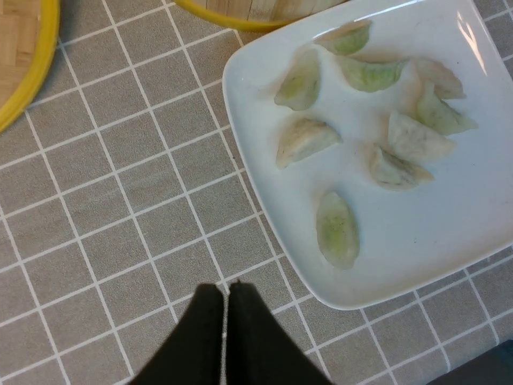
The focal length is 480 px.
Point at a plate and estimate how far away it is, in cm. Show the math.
Location: (459, 214)
Opposite edges: (259, 201), (512, 81)
Size in the image = sqrt((512 - 259)^2 + (201 - 81)^2) = 280 px
Actual size: about 23.8 cm
Distance = focal length * actual size / size in the image = 480 * 23.8 / 280 = 40.8 cm
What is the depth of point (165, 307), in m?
0.386
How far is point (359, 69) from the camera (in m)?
0.395
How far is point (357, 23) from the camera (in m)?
0.411
